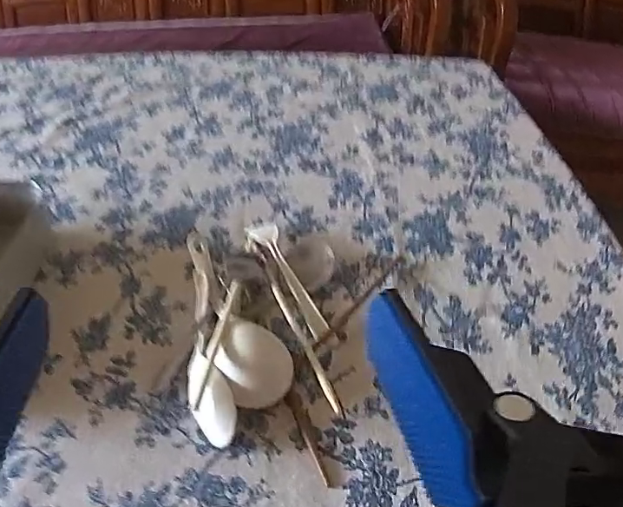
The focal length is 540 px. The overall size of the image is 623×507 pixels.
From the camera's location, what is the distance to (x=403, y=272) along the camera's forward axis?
0.440 m

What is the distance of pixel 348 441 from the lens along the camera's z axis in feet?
1.045

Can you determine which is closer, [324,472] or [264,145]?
[324,472]

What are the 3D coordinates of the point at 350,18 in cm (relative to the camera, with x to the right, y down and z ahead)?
(11.9, -61.3, 132.3)

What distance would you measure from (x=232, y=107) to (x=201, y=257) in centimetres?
29.7

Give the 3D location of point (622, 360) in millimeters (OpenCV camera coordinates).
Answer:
(247, 92, 365)

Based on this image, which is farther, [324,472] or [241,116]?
[241,116]

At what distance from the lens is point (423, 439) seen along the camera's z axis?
95 mm

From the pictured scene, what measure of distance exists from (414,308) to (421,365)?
1.030 ft

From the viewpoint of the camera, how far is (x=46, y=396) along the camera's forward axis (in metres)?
0.319

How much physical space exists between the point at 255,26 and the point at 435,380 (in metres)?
1.338

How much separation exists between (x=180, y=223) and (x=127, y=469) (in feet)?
0.803

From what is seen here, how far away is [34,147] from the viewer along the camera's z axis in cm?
56.5

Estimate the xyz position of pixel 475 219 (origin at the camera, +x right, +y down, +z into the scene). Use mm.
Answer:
(159, -28, 500)

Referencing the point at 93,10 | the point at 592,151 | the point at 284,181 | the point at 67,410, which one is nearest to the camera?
the point at 67,410

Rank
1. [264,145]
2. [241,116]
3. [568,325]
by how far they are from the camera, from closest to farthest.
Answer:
[568,325], [264,145], [241,116]

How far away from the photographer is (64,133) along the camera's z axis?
1.951ft

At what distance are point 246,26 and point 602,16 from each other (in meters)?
1.073

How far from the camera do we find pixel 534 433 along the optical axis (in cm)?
8.0

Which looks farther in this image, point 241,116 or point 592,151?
point 592,151

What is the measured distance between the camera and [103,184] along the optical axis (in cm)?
51.4

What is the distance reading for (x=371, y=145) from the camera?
1.971 feet

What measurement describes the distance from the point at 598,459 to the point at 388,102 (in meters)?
0.655
